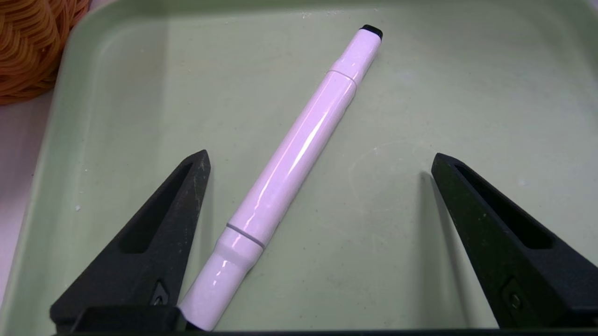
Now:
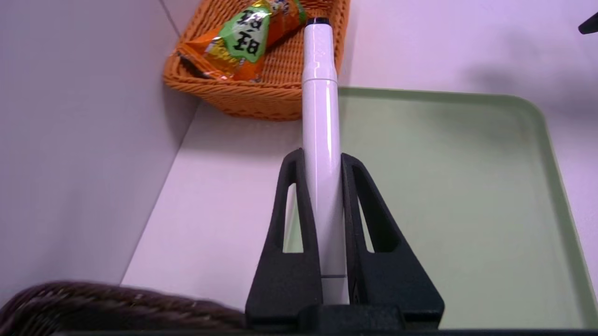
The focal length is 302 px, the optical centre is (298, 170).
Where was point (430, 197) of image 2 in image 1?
[413, 247]
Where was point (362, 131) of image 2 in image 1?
[216, 100]
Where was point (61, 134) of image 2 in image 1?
out of view
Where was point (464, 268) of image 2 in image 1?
out of view
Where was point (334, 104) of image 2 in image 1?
moved
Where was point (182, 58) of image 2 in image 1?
out of view
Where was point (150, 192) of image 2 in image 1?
out of view
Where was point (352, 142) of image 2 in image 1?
[192, 133]
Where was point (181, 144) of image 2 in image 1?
out of view
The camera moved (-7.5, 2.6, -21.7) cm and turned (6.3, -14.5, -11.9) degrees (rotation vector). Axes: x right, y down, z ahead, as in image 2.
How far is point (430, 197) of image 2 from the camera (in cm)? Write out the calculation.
In image 1: (413, 247)
Lens distortion: small
With the camera's turn undone = (413, 247) rotated by (-6.3, 14.5, 11.9) degrees = (492, 333)
Disparity in y = 333 - 197 = 136 px
Pixels from centre = 333 - 170 = 163 px
Depth = (focal length * move down - pixels from centre * move ahead) / disparity = (302 * 2.6 - 163 * (-21.7)) / 136 = (785.2 - (-3537.1)) / 136 = 4322.3 / 136 = 31.8 cm
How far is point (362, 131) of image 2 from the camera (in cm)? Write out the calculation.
In image 1: (216, 100)
Lens distortion: small
With the camera's turn undone = (216, 100) rotated by (-6.3, 14.5, 11.9) degrees = (307, 129)
Disparity in x = 307 - 362 = -55 px
Pixels from centre = 307 - 298 = 9 px
Depth = (focal length * move right - pixels from centre * move ahead) / disparity = (302 * (-7.5) - 9 * (-21.7)) / (-55) = (-2265 - (-195.3)) / (-55) = -2069.7 / (-55) = 37.6 cm
